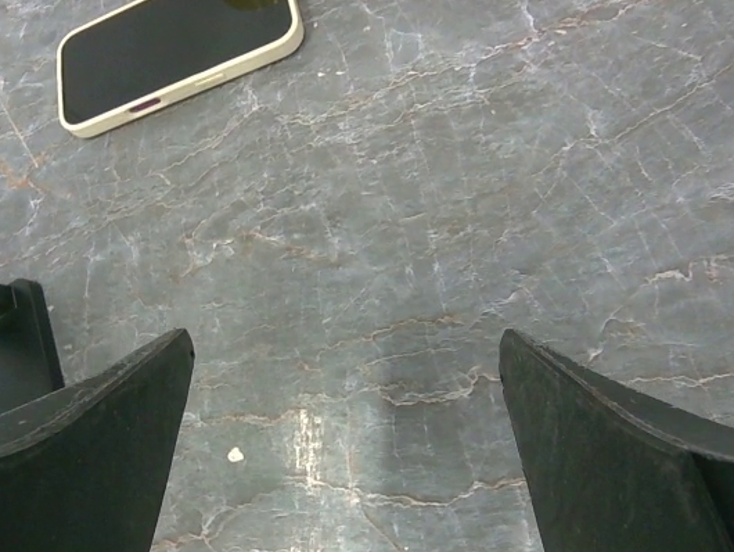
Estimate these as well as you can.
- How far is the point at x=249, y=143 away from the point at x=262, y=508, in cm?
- about 18 centimeters
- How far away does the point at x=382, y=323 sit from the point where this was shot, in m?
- about 0.24 meters
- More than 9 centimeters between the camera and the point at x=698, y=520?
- no
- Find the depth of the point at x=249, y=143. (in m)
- about 0.28 meters
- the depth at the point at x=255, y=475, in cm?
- about 23 centimeters
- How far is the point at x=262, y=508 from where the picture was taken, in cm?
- about 23 centimeters
